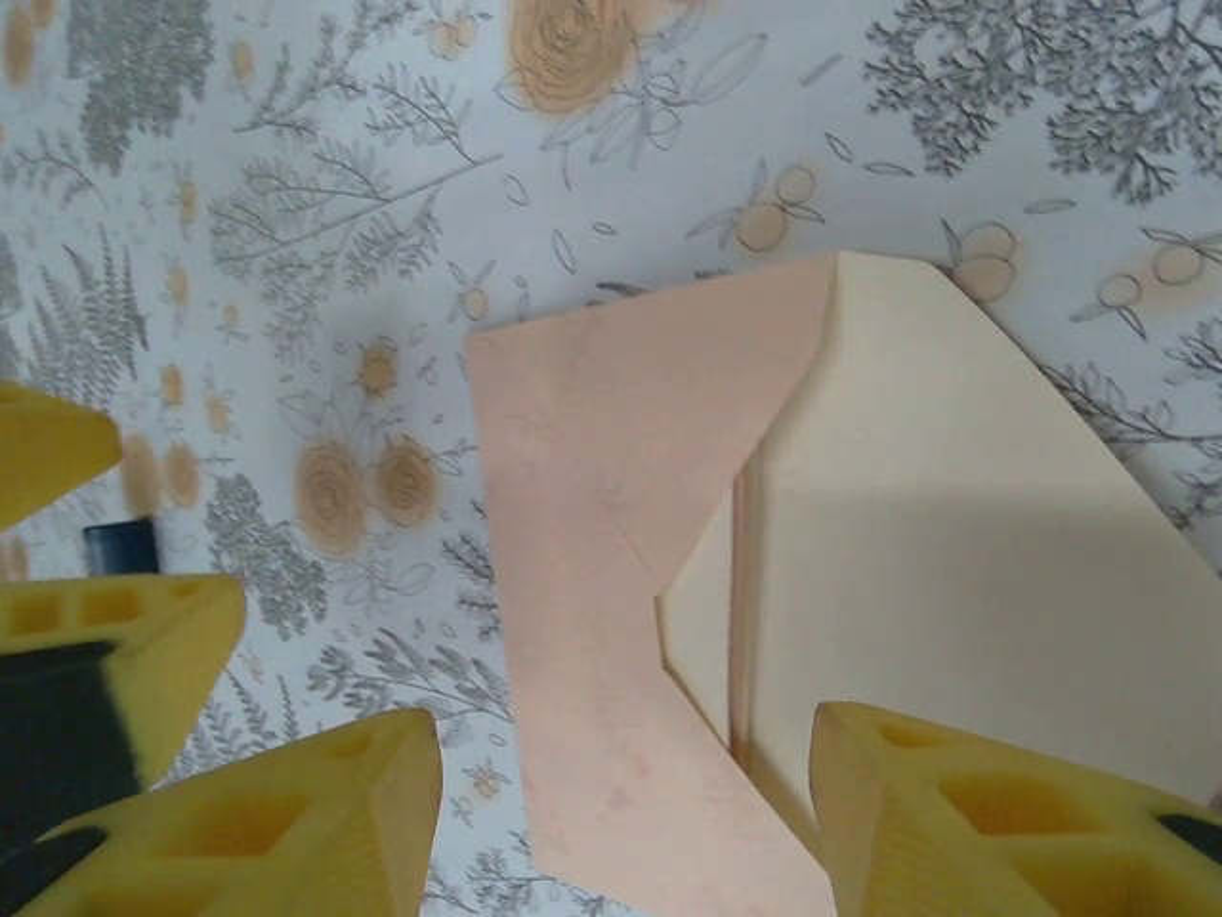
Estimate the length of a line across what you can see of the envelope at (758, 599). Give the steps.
Real span ≈ 16.3 cm
Edges: (507, 655), (1158, 511)
Span in the image = √((1158 − 507)² + (655 − 511)²) = 667 px
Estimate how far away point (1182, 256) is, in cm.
12.5
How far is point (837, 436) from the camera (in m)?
0.160
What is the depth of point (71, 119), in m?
0.354
